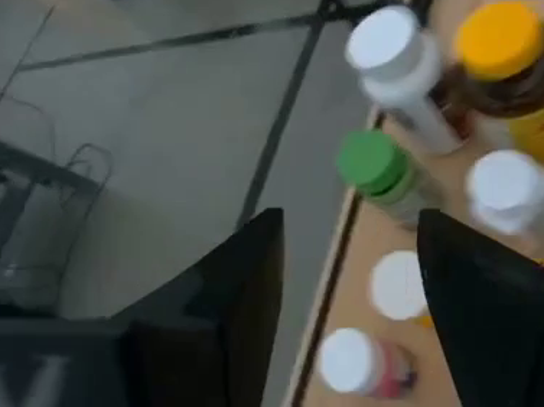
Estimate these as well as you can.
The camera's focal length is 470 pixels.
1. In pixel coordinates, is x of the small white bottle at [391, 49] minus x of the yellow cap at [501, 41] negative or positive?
negative
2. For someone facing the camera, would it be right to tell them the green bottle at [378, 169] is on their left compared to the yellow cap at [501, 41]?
no
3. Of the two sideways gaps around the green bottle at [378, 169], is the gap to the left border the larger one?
yes
